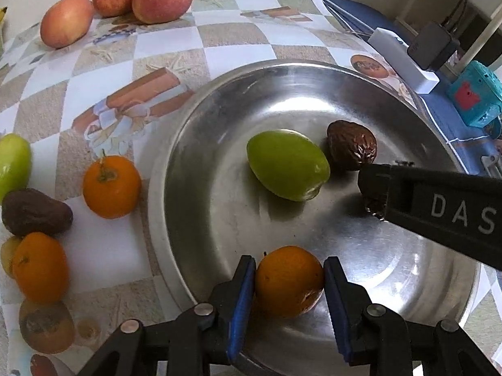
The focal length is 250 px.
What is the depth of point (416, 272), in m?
0.164
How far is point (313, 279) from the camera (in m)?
0.112
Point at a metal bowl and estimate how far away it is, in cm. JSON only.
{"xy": [211, 212], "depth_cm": 13.9}
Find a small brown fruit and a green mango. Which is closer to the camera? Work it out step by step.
Small brown fruit: at (350, 143), depth ≈ 15.8 cm
Green mango: at (285, 161), depth ≈ 13.5 cm
Depths: 13.5 < 15.8
Answer: green mango
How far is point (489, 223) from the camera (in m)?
0.039
